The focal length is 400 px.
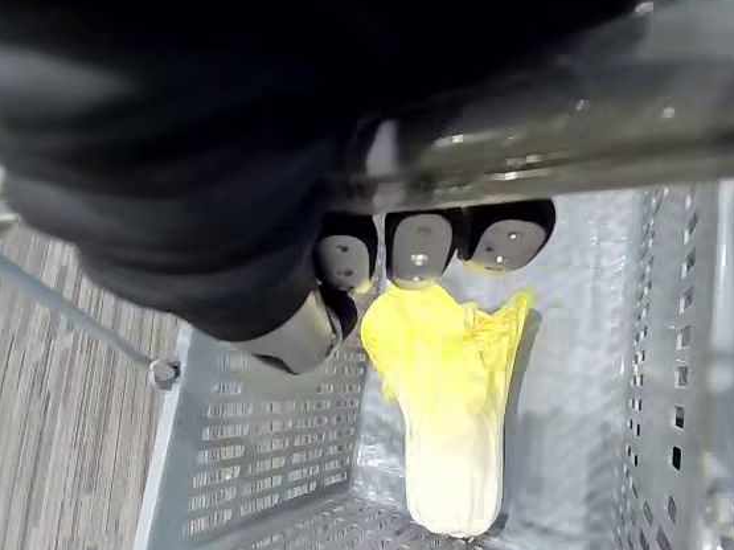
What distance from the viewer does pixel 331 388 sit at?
327 mm

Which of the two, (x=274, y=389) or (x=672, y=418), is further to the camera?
(x=274, y=389)

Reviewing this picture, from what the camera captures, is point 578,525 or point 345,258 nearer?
point 345,258

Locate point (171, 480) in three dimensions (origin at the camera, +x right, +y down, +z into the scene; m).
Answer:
(-0.118, 0.124, 0.228)

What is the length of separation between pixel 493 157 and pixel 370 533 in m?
0.309

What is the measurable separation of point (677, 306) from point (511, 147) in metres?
0.172

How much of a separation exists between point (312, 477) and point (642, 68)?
0.338m

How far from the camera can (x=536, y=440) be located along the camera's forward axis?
30.6 centimetres

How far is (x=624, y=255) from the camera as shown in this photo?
30.7 cm

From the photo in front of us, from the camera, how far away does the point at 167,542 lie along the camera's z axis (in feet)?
0.735

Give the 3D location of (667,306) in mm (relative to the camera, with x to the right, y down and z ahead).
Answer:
(151, 16, 208)

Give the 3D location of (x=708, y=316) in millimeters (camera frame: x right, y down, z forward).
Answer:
(119, 15, 145)

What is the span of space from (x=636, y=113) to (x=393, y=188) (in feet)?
0.122

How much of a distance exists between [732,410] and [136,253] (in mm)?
175

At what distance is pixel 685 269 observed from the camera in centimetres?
17.8

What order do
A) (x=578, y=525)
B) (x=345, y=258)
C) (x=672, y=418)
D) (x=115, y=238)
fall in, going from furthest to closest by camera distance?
(x=578, y=525)
(x=672, y=418)
(x=345, y=258)
(x=115, y=238)

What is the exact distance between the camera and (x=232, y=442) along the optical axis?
263mm

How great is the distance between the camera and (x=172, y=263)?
2.63 inches

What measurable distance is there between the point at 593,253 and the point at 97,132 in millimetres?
338

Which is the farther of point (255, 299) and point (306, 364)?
point (306, 364)

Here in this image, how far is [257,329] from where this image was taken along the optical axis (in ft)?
0.285

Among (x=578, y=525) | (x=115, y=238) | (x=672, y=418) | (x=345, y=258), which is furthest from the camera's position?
(x=578, y=525)

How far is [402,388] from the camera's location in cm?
30.6
